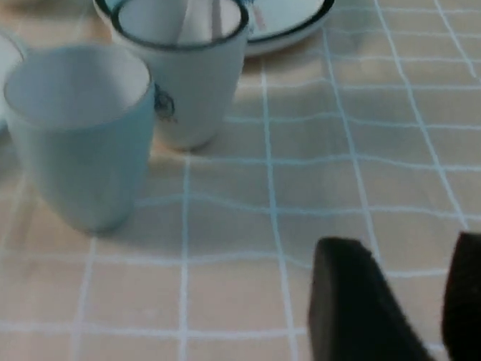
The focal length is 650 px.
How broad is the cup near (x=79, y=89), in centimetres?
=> Somewhere near 6.5cm.
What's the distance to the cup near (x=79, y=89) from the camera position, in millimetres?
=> 347mm.
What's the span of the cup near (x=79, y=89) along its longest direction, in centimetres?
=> 9.8cm.
